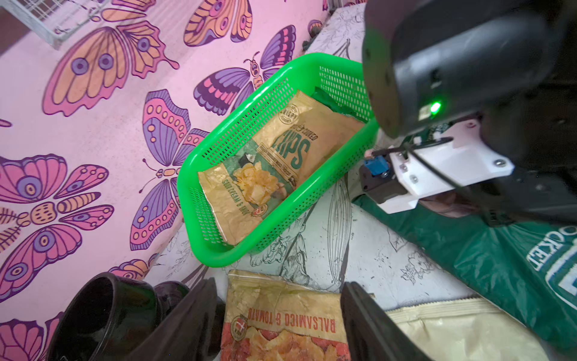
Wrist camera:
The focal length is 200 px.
How far is the spot at pixel (93, 29) from the spot at pixel (245, 189), in centimeters? Format: JSON
Answer: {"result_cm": 34.1}
Can you estimate how far the spot at pixel (230, 138) is from the spot at pixel (74, 142), in centimeters? Format: JSON
Answer: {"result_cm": 25.9}
Tell me which of the spot at pixel (402, 60) and the spot at pixel (93, 29) is more distant from the lens. Format: JSON
Answer: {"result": "spot at pixel (93, 29)"}
Let me know the depth of the spot at pixel (78, 187). I need it in centimeters. Format: JSON
Answer: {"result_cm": 36.1}
Find the depth of the spot at pixel (245, 189). I need it in centimeters. Format: JSON
Answer: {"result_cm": 38.3}
